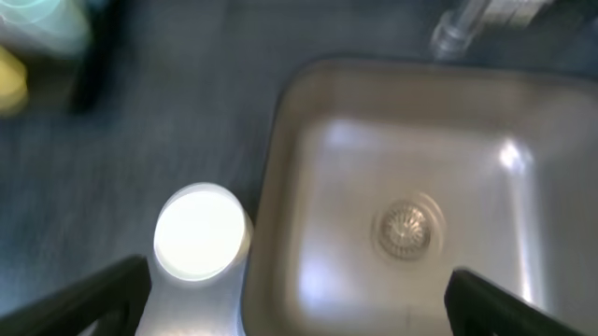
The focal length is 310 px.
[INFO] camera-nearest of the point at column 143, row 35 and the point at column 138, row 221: the point at column 138, row 221
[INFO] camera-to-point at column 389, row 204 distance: 38.9 centimeters
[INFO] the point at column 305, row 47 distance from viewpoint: 42.8 centimeters
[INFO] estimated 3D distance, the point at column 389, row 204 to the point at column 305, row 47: 24.5 centimeters
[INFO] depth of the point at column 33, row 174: 39.9 centimeters
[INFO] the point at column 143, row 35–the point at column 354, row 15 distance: 31.4 centimeters
